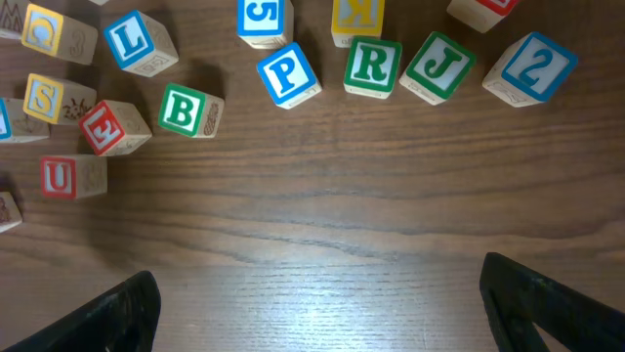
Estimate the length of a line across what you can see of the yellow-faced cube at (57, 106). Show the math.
Real size ≈ 3.3 cm
Edges: (55, 123), (63, 79)
Size in the image = √((63 - 55)² + (123 - 79)²) = 45 px
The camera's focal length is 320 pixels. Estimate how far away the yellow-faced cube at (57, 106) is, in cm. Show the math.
Distance from the camera = focal length · real size / size in the image = 320 · 3.3 / 45 = 23.5 cm
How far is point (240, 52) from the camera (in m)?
0.231
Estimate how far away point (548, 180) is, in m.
0.208
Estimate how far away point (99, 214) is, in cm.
26.6
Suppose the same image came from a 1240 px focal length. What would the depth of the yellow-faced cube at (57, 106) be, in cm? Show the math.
Distance from the camera = focal length · real size / size in the image = 1240 · 3.3 / 45 = 90.9 cm
